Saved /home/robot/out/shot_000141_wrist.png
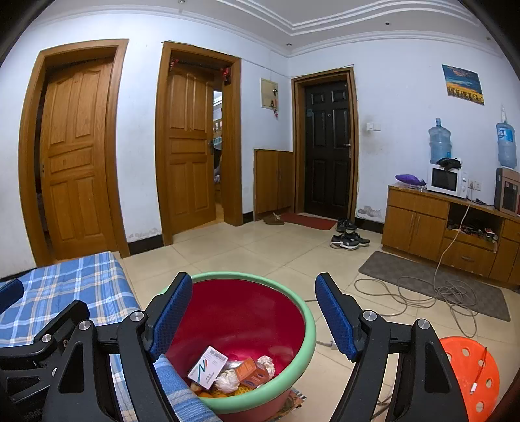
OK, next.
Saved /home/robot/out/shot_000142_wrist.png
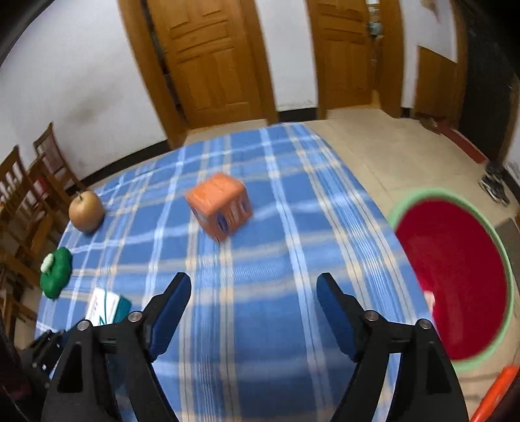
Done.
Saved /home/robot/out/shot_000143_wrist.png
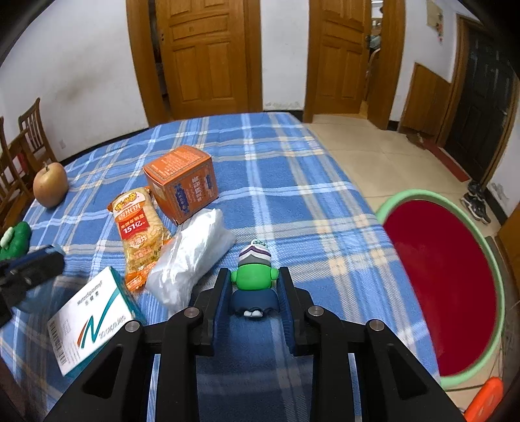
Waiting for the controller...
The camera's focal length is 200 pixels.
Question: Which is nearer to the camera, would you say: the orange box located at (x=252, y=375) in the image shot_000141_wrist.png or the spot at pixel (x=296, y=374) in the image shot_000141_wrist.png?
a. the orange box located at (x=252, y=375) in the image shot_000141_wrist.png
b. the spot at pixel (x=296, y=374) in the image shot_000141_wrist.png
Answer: b

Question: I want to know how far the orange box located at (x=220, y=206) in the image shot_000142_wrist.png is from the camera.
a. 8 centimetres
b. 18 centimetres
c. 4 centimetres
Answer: b

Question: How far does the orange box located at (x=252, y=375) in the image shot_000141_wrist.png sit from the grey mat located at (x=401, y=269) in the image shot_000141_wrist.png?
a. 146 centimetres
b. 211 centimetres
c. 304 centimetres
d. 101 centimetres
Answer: a

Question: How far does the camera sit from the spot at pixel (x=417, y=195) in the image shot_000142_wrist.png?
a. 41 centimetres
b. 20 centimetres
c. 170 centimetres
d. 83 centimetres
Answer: b

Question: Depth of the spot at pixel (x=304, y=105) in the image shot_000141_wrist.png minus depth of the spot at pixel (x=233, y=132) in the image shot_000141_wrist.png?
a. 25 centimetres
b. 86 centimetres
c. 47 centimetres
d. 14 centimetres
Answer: c

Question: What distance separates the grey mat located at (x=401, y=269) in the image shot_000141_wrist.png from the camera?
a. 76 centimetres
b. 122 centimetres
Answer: b

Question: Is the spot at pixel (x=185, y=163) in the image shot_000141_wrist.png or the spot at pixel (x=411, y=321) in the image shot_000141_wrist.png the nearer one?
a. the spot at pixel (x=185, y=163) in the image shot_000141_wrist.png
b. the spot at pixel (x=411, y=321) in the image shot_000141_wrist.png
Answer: b

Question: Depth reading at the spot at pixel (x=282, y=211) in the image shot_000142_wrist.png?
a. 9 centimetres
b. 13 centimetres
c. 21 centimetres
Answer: c

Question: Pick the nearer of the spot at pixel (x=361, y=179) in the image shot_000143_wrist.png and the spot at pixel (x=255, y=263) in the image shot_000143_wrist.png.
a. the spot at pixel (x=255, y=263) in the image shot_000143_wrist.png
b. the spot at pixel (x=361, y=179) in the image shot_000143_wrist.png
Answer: a

